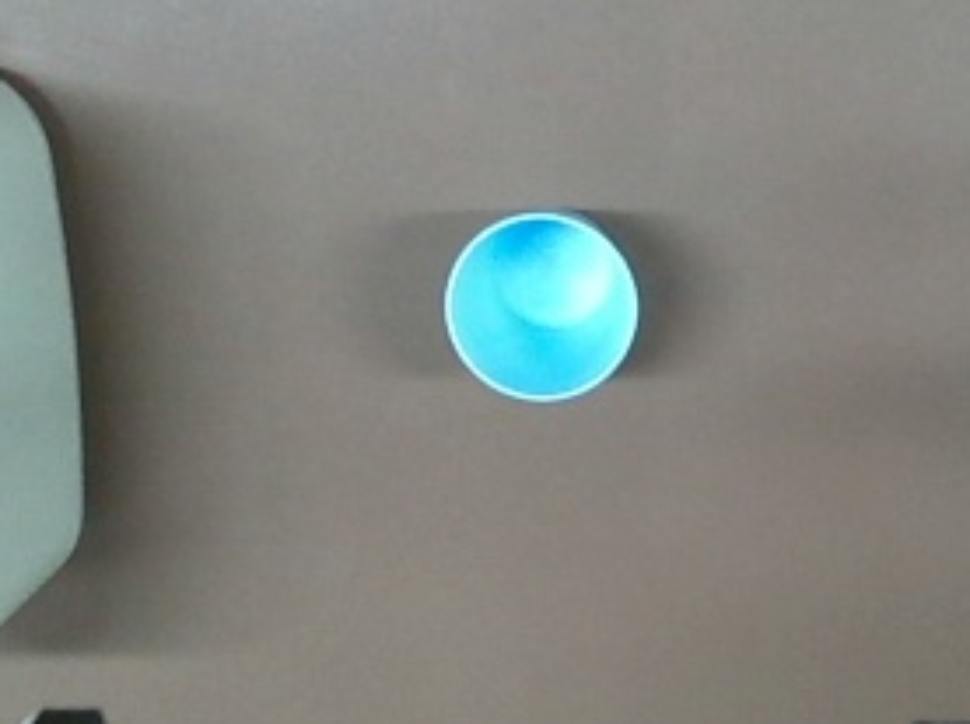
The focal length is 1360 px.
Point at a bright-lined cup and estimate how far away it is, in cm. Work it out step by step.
Location: (541, 295)
Edge pixels: (446, 307), (635, 307)
Apparent span = 635 - 446 = 189 px
Real span ≈ 8.2 cm
Depth = focal length · real span / apparent span = 1360 · 8.2 / 189 = 59.0 cm
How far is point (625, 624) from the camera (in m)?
0.66
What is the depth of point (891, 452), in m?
0.64
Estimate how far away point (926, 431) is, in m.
0.63
